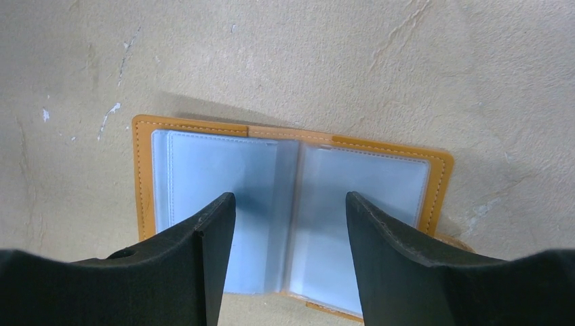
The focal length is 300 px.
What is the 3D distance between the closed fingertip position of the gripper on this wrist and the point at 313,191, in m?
0.014

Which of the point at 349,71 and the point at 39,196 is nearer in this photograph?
the point at 349,71

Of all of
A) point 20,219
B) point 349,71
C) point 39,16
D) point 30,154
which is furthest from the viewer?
point 20,219

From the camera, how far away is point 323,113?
146 millimetres

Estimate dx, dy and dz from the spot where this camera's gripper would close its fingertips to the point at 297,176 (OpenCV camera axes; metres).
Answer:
(0.004, -0.011, 0.007)

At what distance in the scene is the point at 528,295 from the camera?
0.127ft

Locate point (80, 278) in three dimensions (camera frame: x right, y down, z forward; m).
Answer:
(-0.033, 0.017, 0.045)

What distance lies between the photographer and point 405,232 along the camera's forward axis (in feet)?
0.300

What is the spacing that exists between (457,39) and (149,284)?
0.467ft

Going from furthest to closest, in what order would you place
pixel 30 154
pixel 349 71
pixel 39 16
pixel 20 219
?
1. pixel 20 219
2. pixel 30 154
3. pixel 39 16
4. pixel 349 71

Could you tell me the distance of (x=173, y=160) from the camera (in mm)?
152

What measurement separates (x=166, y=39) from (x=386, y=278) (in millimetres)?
152

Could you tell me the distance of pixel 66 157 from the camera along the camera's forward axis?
0.192 metres

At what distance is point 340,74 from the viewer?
13.9 cm

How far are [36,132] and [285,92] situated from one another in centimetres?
17.1

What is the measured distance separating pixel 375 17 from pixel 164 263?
12.6 centimetres

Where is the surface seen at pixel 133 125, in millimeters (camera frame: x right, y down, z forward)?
(-93, -25, 172)

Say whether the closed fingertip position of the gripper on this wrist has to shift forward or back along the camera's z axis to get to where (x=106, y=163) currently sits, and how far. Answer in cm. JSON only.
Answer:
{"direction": "forward", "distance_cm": 3.6}

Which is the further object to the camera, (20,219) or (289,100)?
(20,219)

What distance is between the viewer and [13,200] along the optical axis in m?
0.215

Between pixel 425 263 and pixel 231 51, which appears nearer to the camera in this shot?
pixel 425 263

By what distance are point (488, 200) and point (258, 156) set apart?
11.4cm

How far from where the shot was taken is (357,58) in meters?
0.135

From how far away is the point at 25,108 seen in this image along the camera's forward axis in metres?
0.187

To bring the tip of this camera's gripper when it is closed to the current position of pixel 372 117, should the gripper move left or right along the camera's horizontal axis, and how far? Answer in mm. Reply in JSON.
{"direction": "right", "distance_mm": 40}

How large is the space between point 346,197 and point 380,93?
0.054 meters

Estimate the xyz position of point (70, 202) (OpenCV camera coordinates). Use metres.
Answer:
(-0.154, 0.024, 0.202)
